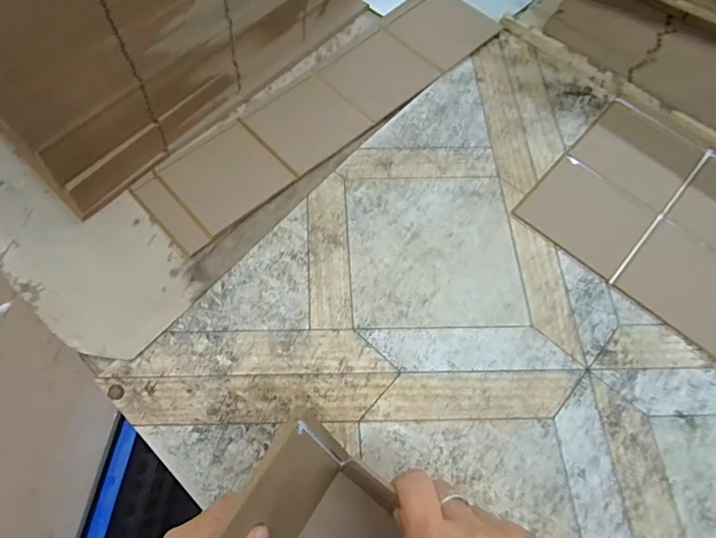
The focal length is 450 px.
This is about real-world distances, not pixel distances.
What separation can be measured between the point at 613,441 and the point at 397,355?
7.21 inches

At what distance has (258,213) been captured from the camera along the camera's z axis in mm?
451

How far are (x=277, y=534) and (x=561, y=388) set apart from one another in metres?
0.259

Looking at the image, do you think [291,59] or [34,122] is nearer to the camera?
[34,122]

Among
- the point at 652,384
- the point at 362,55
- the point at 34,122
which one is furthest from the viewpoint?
the point at 362,55

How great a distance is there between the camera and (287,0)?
0.483m

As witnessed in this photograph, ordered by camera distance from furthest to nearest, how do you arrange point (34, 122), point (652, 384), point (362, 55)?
point (362, 55)
point (652, 384)
point (34, 122)

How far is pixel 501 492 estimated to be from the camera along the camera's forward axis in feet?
1.199

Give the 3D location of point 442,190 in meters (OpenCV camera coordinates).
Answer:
(0.085, -0.080, 0.477)

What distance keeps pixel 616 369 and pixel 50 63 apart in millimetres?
523

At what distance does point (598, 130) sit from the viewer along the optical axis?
52.2 centimetres

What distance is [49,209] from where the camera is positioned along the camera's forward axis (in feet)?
1.454

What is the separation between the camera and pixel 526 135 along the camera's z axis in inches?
20.29

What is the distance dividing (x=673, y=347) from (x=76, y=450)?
684 millimetres

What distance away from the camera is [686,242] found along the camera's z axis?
475 millimetres

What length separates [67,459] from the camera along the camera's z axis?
56.6cm

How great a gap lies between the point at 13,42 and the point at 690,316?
23.32 inches

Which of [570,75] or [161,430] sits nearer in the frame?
[161,430]

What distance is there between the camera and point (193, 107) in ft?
1.530

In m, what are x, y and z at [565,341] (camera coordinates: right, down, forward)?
(0.181, 0.064, 0.423)

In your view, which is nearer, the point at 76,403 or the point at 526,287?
the point at 526,287

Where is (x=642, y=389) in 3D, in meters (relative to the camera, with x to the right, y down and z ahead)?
(0.238, 0.101, 0.411)

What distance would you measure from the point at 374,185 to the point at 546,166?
18.3cm
